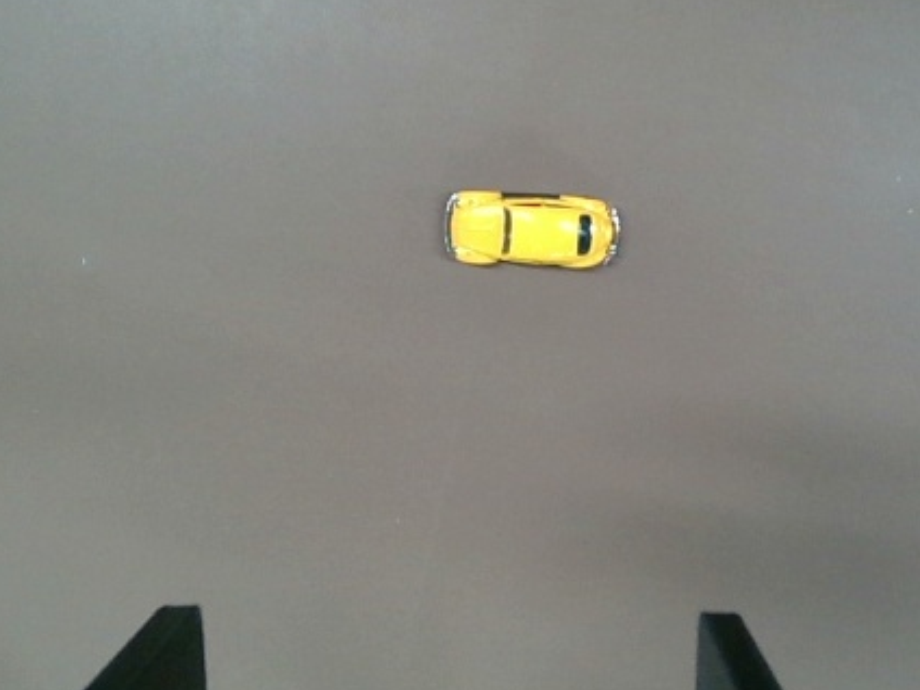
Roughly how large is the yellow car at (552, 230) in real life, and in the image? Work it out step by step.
Physical size: about 11.2 cm
Edges: (445, 226), (618, 233)
Apparent size = sqrt((618 - 445)^2 + (233 - 226)^2) = 173 px
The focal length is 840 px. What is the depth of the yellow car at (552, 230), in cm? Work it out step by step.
Depth = focal length * physical size / apparent size = 840 * 11.2 / 173 = 54.4 cm
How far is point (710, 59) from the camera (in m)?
0.54
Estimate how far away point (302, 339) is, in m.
0.58
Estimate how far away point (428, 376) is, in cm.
58.4
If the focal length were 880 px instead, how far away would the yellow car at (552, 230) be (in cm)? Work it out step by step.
Depth = focal length * physical size / apparent size = 880 * 11.2 / 173 = 57.0 cm
